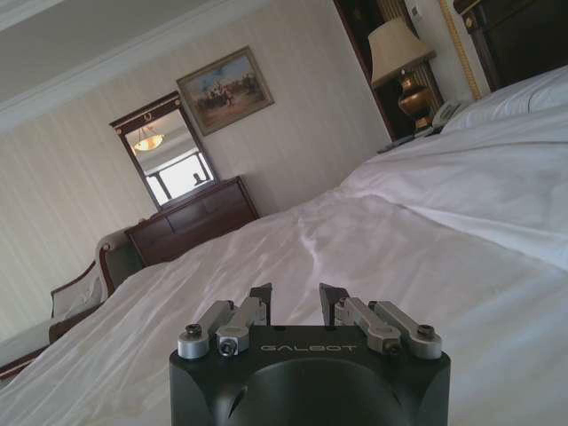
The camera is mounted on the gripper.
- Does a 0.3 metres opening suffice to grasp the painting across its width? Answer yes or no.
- No
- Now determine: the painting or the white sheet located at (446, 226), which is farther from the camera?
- The painting
